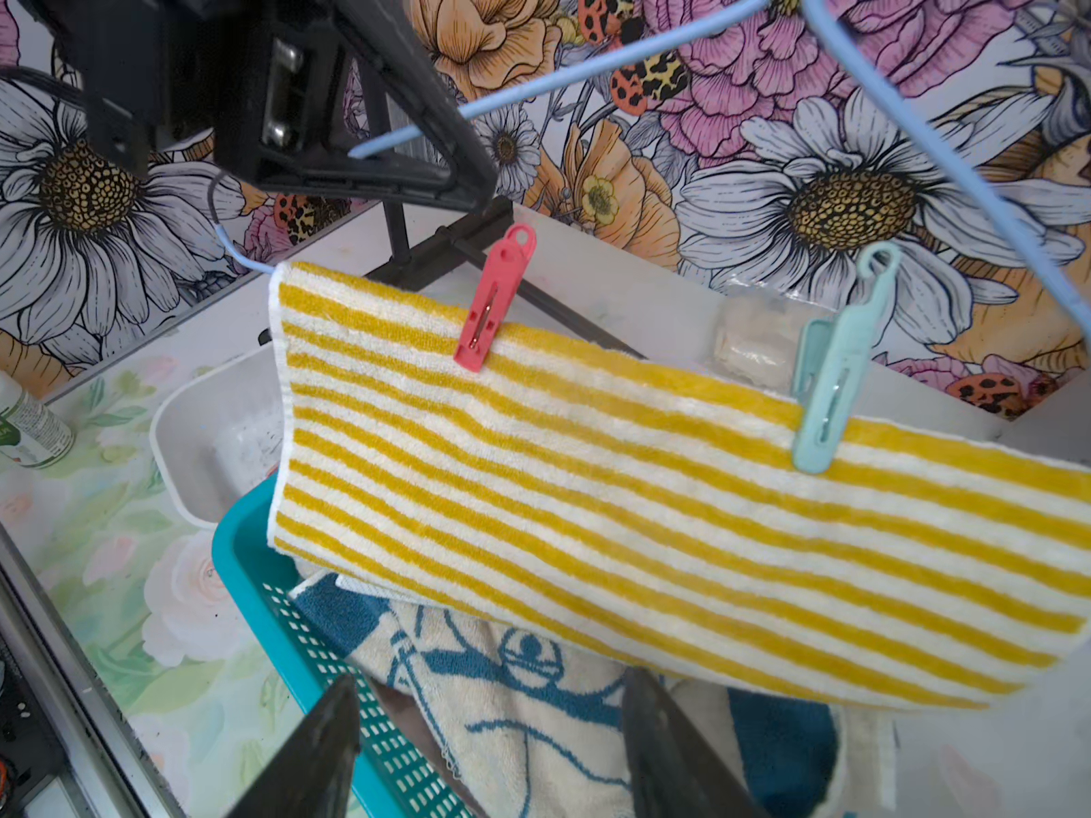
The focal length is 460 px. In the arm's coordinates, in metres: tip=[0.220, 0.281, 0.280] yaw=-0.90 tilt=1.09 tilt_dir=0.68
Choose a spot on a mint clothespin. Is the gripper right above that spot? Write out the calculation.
Mint clothespin: at (836, 342)
Spot straight below the gripper: (495, 747)
Offset right in the image ≈ 0.106 m
Offset up in the image ≈ 0.091 m
Image right, in the arm's axes = (cos(yaw), sin(yaw)) = (cos(-0.90), sin(-0.90)) = (0.622, -0.783)
Image up, in the arm's axes = (-sin(yaw), cos(yaw)) = (0.783, 0.622)
Move = offset right × image right + offset up × image up = 0.106 × (0.622, -0.783) + 0.091 × (0.783, 0.622) = (0.137, -0.026) m
Target = tip + move = (0.220, 0.281) + (0.137, -0.026) = (0.357, 0.255) m
Distance to move = √(0.137² + (-0.026)²) = 0.139 m
Lined up (within 0.02 m)? 0.139 ≥ 0.02, so no
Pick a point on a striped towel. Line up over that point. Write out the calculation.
Striped towel: at (577, 492)
Spot straight below the gripper: (495, 747)
Offset right in the image ≈ 0.035 m
Offset up in the image ≈ 0.079 m
Image right, in the arm's axes = (cos(yaw), sin(yaw)) = (cos(-0.90), sin(-0.90)) = (0.622, -0.783)
Image up, in the arm's axes = (-sin(yaw), cos(yaw)) = (0.783, 0.622)
Move = offset right × image right + offset up × image up = 0.035 × (0.622, -0.783) + 0.079 × (0.783, 0.622) = (0.084, 0.022) m
Target = tip + move = (0.220, 0.281) + (0.084, 0.022) = (0.304, 0.303) m
Distance to move = √(0.084² + 0.022²) = 0.087 m
Already lined up (within 0.02 m)? 0.087 ≥ 0.02, so no
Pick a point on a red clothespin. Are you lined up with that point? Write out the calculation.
Red clothespin: at (513, 251)
Spot straight below the gripper: (495, 747)
Offset right in the image ≈ 0.006 m
Offset up in the image ≈ 0.122 m
Image right, in the arm's axes = (cos(yaw), sin(yaw)) = (cos(-0.90), sin(-0.90)) = (0.622, -0.783)
Image up, in the arm's axes = (-sin(yaw), cos(yaw)) = (0.783, 0.622)
Move = offset right × image right + offset up × image up = 0.006 × (0.622, -0.783) + 0.122 × (0.783, 0.622) = (0.099, 0.071) m
Target = tip + move = (0.220, 0.281) + (0.099, 0.071) = (0.319, 0.352) m
Distance to move = √(0.099² + 0.071²) = 0.122 m
Lined up (within 0.02 m)? 0.122 ≥ 0.02, so no
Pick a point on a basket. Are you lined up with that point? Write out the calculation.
Basket: at (399, 788)
Spot straight below the gripper: (495, 747)
Offset right in the image ≈ -0.048 m
Offset up in the image ≈ -0.017 m
Image right, in the arm's axes = (cos(yaw), sin(yaw)) = (cos(-0.90), sin(-0.90)) = (0.622, -0.783)
Image up, in the arm's axes = (-sin(yaw), cos(yaw)) = (0.783, 0.622)
Move = offset right × image right + offset up × image up = -0.048 × (0.622, -0.783) + (-0.017) × (0.783, 0.622) = (-0.043, 0.027) m
Target = tip + move = (0.220, 0.281) + (-0.043, 0.027) = (0.177, 0.308) m
Distance to move = √((-0.043)² + 0.027²) = 0.051 m
Lined up (within 0.02 m)? 0.051 ≥ 0.02, so no
